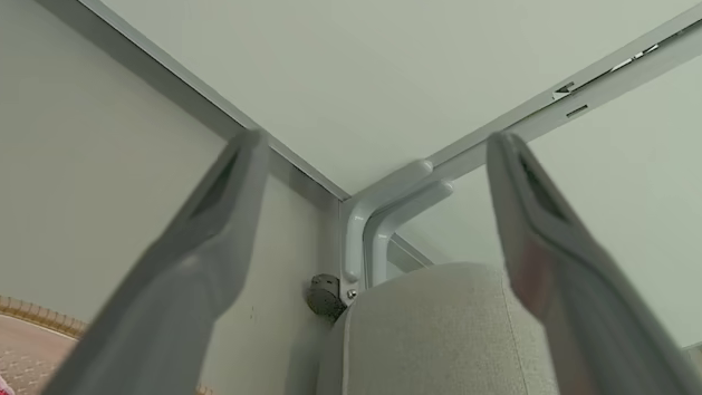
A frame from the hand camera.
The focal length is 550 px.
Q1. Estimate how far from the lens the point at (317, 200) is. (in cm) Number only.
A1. 103.0

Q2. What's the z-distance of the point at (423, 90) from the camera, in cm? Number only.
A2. 80.2

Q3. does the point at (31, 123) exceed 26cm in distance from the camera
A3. yes

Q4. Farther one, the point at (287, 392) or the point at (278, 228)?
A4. point at (278, 228)

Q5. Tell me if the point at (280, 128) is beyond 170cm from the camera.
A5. no

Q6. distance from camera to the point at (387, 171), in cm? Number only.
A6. 93.3

